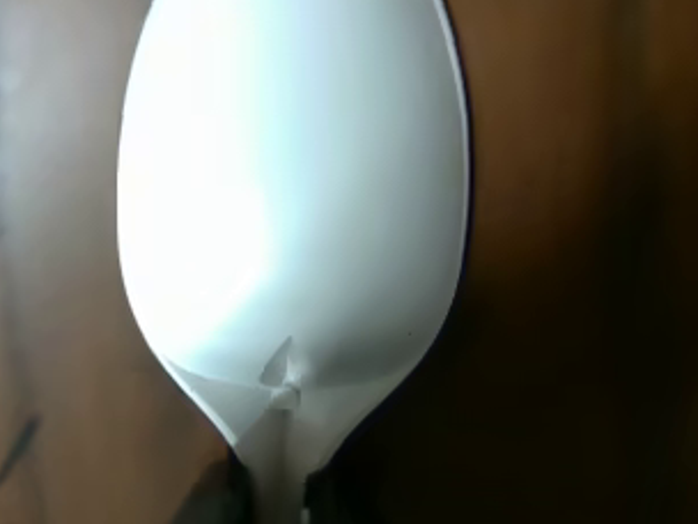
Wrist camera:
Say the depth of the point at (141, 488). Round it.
10 cm.

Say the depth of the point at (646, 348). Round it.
9 cm.

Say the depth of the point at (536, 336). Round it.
9 cm.

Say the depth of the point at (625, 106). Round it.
8 cm.

